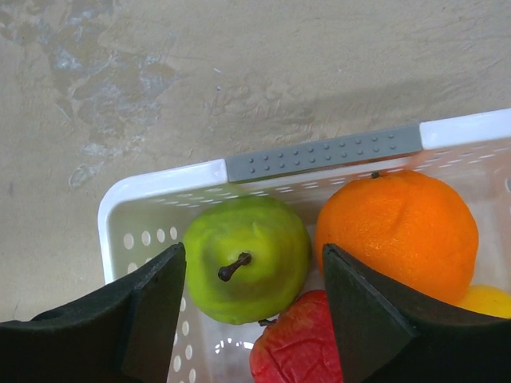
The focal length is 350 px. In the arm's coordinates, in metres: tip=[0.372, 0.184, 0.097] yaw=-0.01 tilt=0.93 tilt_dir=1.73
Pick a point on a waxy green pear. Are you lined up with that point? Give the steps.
Waxy green pear: at (248, 239)
Where the gripper would land if it went straight down: (253, 257)
Gap right in the image: about -0.002 m
Gap up in the image: about 0.007 m
Image right, in the arm's axes = (cos(yaw), sin(yaw)) = (cos(-0.01), sin(-0.01)) = (1.000, -0.010)
Image up, in the arm's axes = (-sin(yaw), cos(yaw)) = (0.010, 1.000)
Move = gap right * image right + gap up * image up = -0.002 * (1.000, -0.010) + 0.007 * (0.010, 1.000) = (-0.002, 0.007) m
Goal = tip + move = (0.372, 0.184) + (-0.002, 0.007) = (0.370, 0.191) m
Length of the move = sqrt((-0.002)^2 + 0.007^2) = 0.007 m
Lined up (within 0.02 m)? 0.007 < 0.02, so yes
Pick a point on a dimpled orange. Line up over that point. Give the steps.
Dimpled orange: at (396, 231)
Where the gripper would land if it went straight down: (253, 257)
Gap right in the image: about 0.060 m
Gap up in the image: about 0.011 m
Image right, in the arm's axes = (cos(yaw), sin(yaw)) = (cos(-0.01), sin(-0.01)) = (1.000, -0.010)
Image up, in the arm's axes = (-sin(yaw), cos(yaw)) = (0.010, 1.000)
Move = gap right * image right + gap up * image up = 0.060 * (1.000, -0.010) + 0.011 * (0.010, 1.000) = (0.060, 0.010) m
Goal = tip + move = (0.372, 0.184) + (0.060, 0.010) = (0.432, 0.194) m
Length of the move = sqrt(0.060^2 + 0.010^2) = 0.061 m
Already lined up (within 0.02 m)? 0.061 >= 0.02, so no
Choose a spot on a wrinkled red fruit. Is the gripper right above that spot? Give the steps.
Wrinkled red fruit: at (296, 355)
Where the gripper would land if it went straight down: (253, 257)
Gap right in the image: about 0.015 m
Gap up in the image: about -0.047 m
Image right, in the arm's axes = (cos(yaw), sin(yaw)) = (cos(-0.01), sin(-0.01)) = (1.000, -0.010)
Image up, in the arm's axes = (-sin(yaw), cos(yaw)) = (0.010, 1.000)
Move = gap right * image right + gap up * image up = 0.015 * (1.000, -0.010) + (-0.047) * (0.010, 1.000) = (0.015, -0.047) m
Goal = tip + move = (0.372, 0.184) + (0.015, -0.047) = (0.387, 0.137) m
Length of the move = sqrt(0.015^2 + (-0.047)^2) = 0.049 m
Lined up (within 0.02 m)? 0.049 >= 0.02, so no
